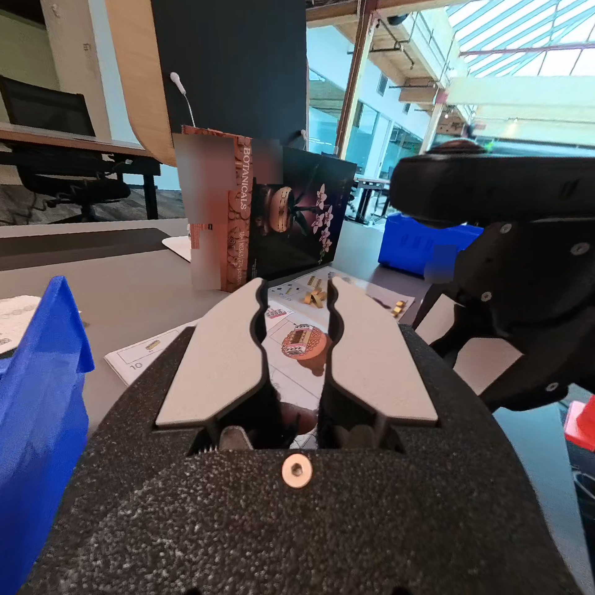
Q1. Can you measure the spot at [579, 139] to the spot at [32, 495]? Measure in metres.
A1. ~7.607 m

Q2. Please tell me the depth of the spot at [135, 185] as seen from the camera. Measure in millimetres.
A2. ~4017 mm

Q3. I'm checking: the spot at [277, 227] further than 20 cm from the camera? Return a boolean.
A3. true

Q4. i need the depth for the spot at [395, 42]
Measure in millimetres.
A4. ~4407 mm

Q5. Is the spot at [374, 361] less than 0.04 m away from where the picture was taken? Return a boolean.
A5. false

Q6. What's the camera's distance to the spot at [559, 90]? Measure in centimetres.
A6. ~442.9 cm

